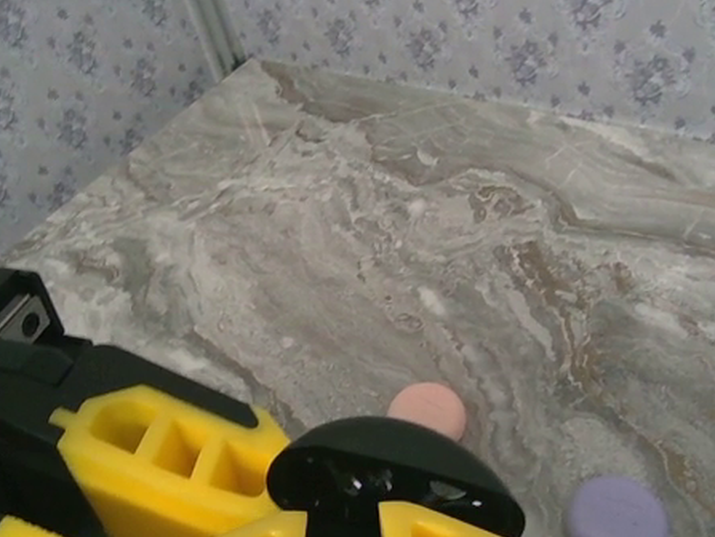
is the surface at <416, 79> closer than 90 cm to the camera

yes

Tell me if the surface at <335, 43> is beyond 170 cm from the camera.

no

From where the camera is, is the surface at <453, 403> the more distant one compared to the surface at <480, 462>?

yes

